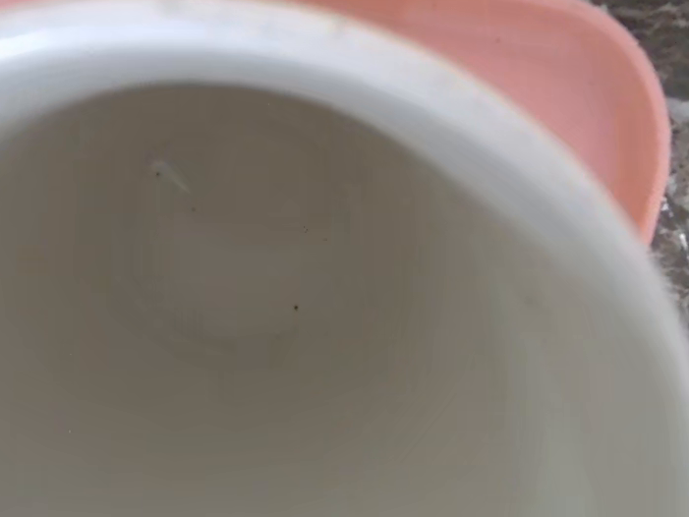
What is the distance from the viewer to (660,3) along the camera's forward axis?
14.8 centimetres

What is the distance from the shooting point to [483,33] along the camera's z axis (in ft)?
0.448

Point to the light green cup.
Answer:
[143, 443]

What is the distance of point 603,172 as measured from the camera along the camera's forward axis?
15.0cm

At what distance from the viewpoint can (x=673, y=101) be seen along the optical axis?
0.155 metres

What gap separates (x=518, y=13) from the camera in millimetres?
132
